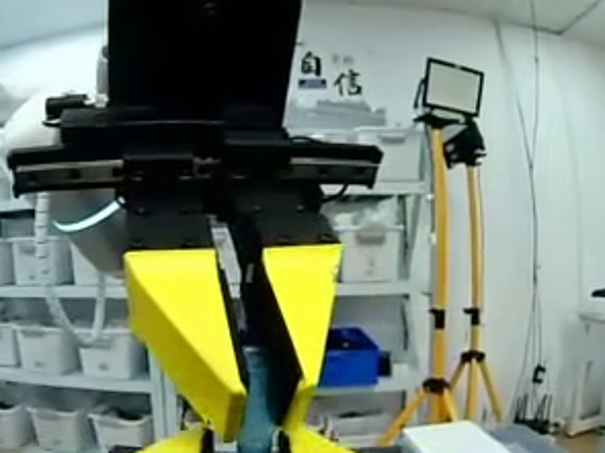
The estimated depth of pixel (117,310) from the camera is 7.0 feet.
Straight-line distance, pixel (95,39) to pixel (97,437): 7.7 feet.
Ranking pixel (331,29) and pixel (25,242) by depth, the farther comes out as pixel (331,29).
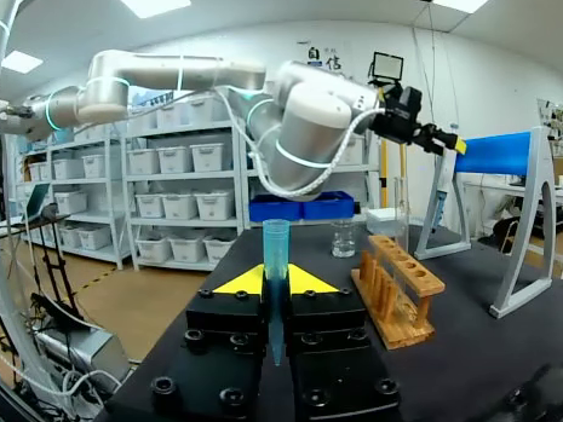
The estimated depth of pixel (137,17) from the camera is 5.8 feet.
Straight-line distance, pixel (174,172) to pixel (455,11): 11.4 feet.
